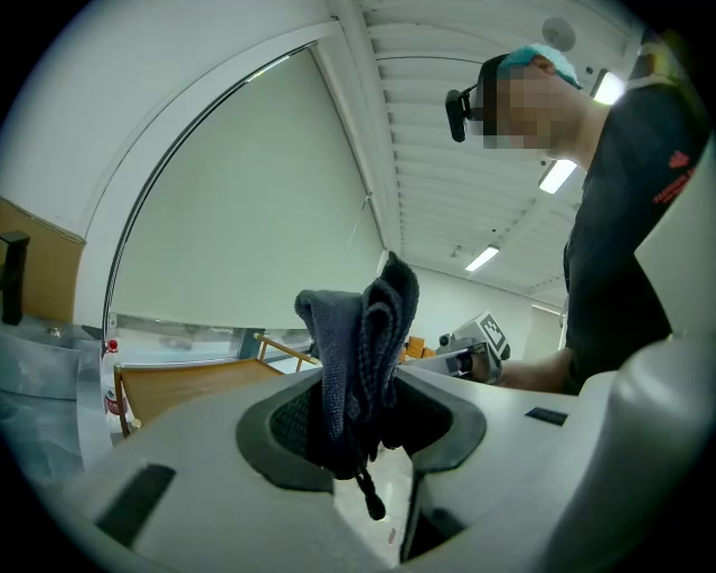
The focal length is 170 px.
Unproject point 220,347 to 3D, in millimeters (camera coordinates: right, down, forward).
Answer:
(-955, 452, 944)

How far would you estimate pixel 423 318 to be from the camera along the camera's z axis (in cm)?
405.5

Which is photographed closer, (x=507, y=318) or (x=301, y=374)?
(x=301, y=374)

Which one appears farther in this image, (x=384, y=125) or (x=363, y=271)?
(x=363, y=271)

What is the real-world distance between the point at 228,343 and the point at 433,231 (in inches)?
138.24

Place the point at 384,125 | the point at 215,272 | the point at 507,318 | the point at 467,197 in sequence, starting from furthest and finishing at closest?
the point at 507,318
the point at 467,197
the point at 384,125
the point at 215,272

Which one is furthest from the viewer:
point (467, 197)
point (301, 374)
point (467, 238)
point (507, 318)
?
point (507, 318)

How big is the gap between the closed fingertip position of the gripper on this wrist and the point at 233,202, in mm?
977

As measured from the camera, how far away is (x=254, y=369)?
699mm

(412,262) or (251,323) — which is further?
(412,262)

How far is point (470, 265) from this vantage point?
3.221 metres

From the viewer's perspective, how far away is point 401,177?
220.3cm

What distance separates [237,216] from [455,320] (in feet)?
14.987

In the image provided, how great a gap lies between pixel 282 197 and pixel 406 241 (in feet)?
10.890

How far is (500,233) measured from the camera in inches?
92.23

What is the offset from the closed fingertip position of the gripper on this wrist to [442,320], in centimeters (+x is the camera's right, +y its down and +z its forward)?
(210.3, 90.0, 382.9)

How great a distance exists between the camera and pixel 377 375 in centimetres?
8.6

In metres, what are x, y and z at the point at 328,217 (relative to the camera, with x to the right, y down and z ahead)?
(-0.285, -0.619, 1.533)

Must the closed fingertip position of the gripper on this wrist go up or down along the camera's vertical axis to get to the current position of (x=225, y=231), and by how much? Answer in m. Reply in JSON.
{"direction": "up", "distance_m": 0.310}

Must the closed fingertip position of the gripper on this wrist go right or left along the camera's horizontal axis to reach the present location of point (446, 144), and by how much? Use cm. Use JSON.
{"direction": "right", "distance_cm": 99.3}

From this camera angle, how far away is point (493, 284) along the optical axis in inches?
150.23

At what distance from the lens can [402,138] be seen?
5.253 feet

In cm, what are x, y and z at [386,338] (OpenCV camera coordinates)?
(1.5, 3.0, 8.9)

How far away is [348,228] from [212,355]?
5.893 feet

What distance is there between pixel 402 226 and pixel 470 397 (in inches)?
143.82

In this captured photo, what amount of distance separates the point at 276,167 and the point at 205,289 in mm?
808

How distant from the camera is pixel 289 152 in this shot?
2.971 ft
